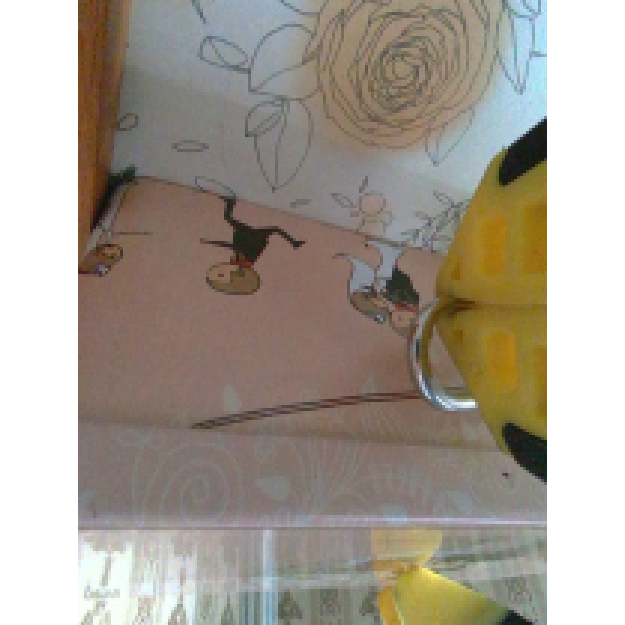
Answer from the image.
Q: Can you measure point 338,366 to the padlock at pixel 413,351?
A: 16 millimeters
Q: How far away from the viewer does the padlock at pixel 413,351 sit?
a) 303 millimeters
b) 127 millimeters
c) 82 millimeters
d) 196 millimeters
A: c
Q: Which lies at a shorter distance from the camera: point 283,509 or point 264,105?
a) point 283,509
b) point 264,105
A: a
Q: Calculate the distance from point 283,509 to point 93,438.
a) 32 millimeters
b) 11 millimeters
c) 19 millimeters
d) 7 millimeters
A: a
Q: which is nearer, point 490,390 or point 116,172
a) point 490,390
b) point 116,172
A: a
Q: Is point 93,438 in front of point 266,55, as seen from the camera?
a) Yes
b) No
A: a
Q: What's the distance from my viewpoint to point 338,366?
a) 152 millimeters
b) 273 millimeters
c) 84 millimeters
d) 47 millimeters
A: c
